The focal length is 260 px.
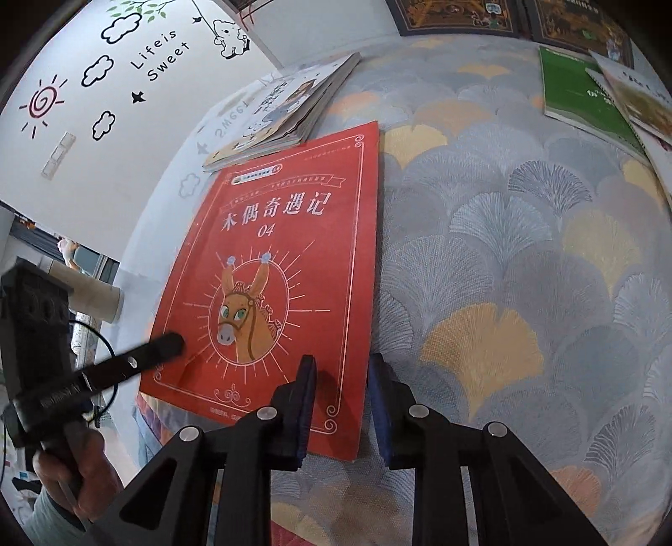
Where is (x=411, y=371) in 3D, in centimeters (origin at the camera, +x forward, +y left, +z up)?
(11.2, -3.4, -3.5)

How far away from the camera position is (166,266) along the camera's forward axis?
26.8 centimetres

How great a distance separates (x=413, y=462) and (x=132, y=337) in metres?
0.367

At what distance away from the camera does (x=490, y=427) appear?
6.6 cm

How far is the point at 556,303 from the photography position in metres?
0.089

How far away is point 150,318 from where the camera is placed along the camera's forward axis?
0.252 metres

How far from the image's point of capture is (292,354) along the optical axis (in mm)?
135

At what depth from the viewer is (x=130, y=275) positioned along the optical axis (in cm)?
35.1

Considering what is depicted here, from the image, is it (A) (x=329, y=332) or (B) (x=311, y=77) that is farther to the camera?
(B) (x=311, y=77)

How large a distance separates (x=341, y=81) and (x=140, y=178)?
1384mm

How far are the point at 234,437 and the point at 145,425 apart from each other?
245mm

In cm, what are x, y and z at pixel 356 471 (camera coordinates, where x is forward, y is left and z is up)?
(10.6, -0.9, -8.7)

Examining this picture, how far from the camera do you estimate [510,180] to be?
115mm

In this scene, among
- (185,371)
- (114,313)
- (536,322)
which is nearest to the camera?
(536,322)

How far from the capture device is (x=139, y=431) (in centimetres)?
20.5

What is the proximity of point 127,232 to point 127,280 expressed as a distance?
1.066 meters

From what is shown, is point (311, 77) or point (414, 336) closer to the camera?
point (414, 336)

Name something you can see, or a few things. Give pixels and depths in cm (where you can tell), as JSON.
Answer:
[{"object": "patterned cloth", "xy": [524, 261], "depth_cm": 10.2}, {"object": "green book", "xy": [584, 88]}]
